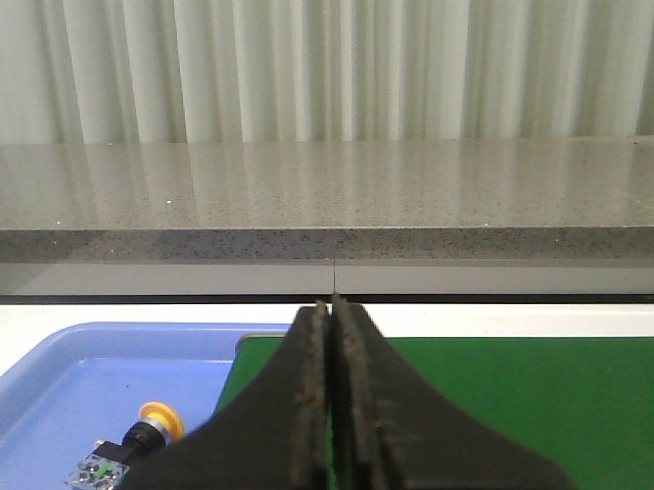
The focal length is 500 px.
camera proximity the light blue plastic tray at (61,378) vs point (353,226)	the light blue plastic tray at (61,378)
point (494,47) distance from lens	103.4 cm
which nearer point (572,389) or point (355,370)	point (355,370)
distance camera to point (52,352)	47.3 cm
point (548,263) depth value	57.6 cm
